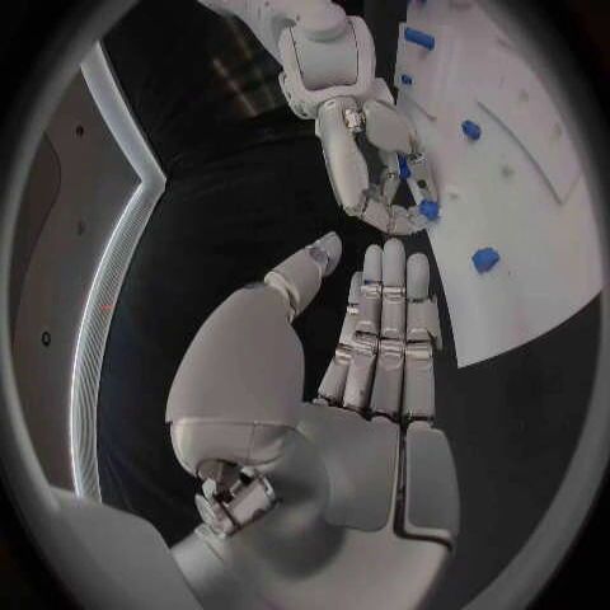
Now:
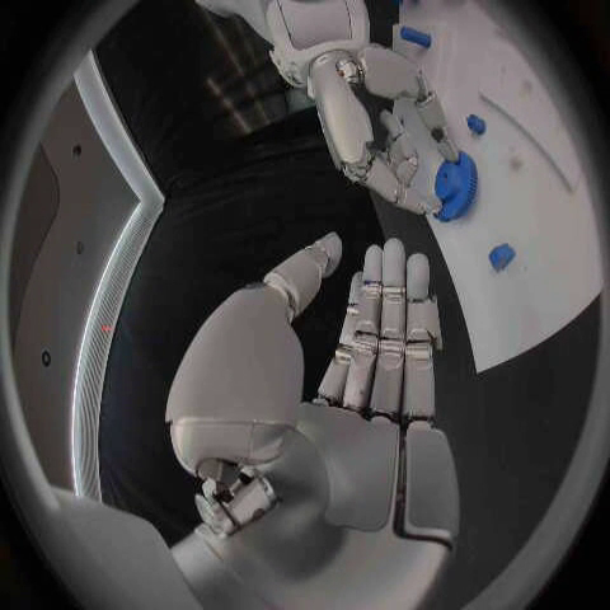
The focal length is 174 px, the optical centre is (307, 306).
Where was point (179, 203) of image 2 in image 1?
[181, 184]
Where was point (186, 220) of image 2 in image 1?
[187, 201]
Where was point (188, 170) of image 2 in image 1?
[191, 151]
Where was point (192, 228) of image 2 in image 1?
[193, 209]
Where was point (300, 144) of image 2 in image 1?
[305, 130]
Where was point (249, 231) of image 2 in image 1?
[250, 215]
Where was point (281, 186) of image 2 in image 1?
[284, 171]
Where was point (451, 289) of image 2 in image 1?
[440, 287]
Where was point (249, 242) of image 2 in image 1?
[250, 226]
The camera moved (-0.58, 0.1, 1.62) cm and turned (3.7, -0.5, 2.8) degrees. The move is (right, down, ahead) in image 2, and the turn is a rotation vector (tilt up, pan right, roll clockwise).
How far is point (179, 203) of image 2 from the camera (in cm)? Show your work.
Match in image 1: (181, 184)
Lens distortion: too large to triangulate
Estimated depth ≈ 114.3 cm
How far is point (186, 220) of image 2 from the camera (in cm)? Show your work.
Match in image 1: (187, 201)
Lens distortion: too large to triangulate
Estimated depth ≈ 102.7 cm
